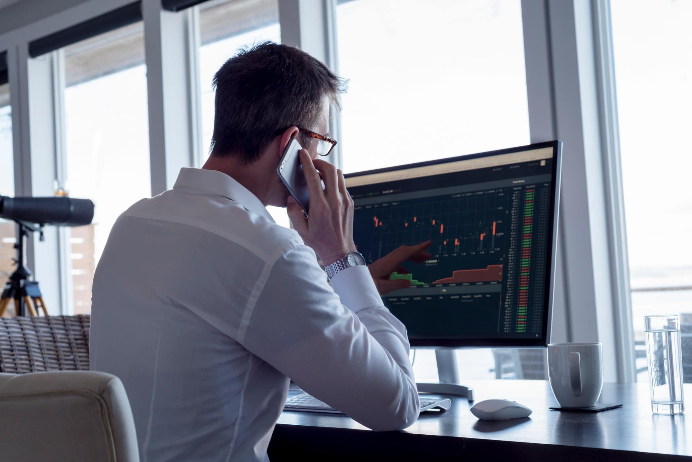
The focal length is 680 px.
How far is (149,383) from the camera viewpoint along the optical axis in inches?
37.5

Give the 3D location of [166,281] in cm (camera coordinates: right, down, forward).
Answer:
(-25, 7, 96)

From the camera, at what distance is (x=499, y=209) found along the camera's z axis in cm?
143

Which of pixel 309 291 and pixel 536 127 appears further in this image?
pixel 536 127

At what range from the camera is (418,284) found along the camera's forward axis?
4.98 ft

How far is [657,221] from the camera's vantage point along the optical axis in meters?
2.11

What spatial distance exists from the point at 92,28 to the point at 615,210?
9.46 feet

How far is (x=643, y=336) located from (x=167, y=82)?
2.42 metres

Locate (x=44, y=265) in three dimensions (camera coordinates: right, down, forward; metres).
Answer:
(-1.77, 0.20, 4.00)

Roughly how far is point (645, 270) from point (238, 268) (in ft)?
5.29

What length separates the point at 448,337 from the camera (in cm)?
145

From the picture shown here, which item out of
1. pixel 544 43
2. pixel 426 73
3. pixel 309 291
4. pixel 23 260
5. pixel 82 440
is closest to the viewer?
pixel 82 440

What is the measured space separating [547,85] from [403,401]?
1427 mm

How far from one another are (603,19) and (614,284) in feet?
2.81

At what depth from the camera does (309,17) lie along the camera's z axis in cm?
291

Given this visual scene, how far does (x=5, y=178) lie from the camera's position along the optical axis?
4.45m

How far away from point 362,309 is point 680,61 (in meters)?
1.53

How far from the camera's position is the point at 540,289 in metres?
1.34

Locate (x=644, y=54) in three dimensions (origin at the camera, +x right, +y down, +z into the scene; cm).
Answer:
(95, -56, 217)

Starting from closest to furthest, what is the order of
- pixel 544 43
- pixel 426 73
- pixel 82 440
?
pixel 82 440
pixel 544 43
pixel 426 73

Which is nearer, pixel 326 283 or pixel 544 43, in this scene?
pixel 326 283

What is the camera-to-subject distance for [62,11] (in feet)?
12.6

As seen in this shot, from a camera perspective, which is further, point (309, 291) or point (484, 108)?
point (484, 108)
